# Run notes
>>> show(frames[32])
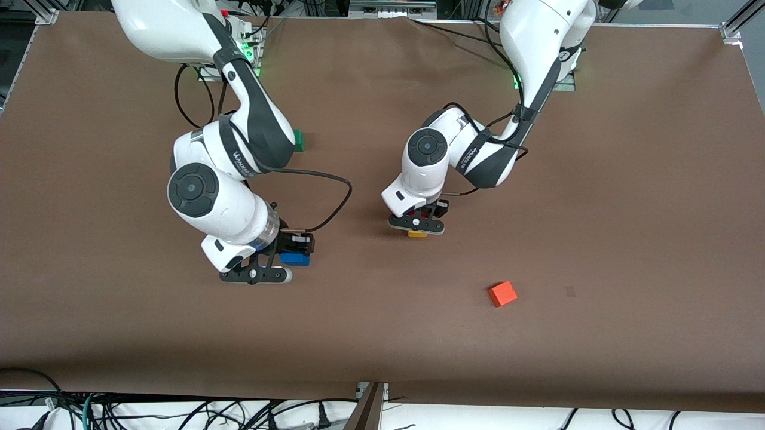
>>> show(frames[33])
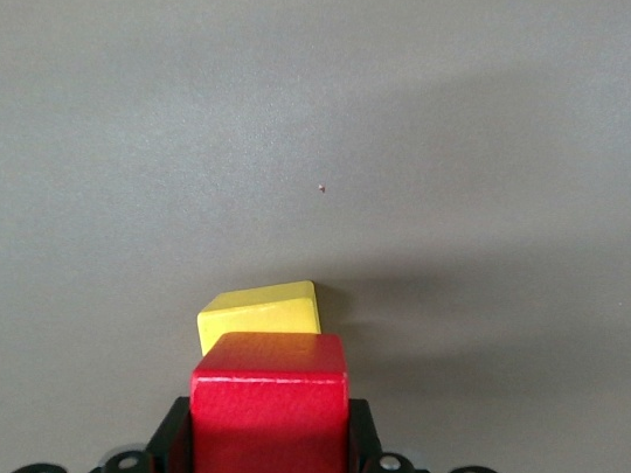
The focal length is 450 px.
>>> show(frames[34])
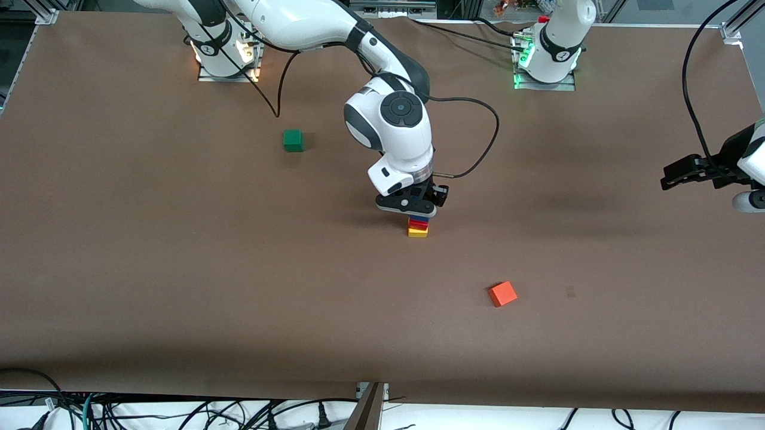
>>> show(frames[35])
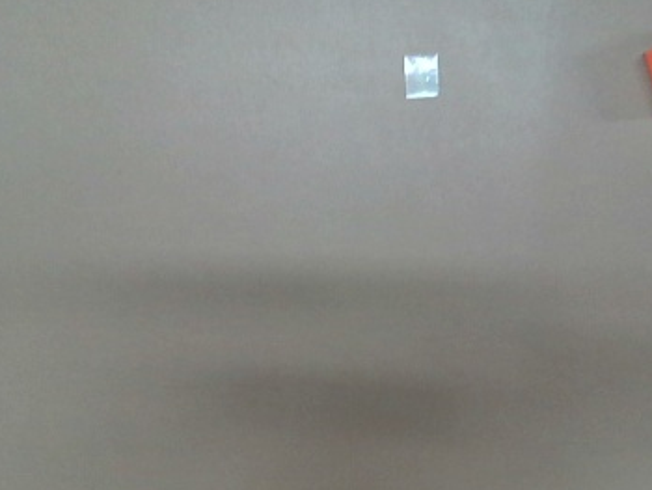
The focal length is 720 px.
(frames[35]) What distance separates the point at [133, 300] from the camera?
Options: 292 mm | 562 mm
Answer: 562 mm
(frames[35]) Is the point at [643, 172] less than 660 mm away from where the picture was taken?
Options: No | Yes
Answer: Yes
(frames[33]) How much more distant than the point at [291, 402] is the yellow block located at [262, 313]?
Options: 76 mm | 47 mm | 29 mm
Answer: 47 mm
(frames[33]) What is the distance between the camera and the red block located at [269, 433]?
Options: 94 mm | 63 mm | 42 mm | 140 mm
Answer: 140 mm
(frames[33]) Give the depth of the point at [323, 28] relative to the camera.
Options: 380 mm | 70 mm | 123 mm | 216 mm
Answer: 216 mm
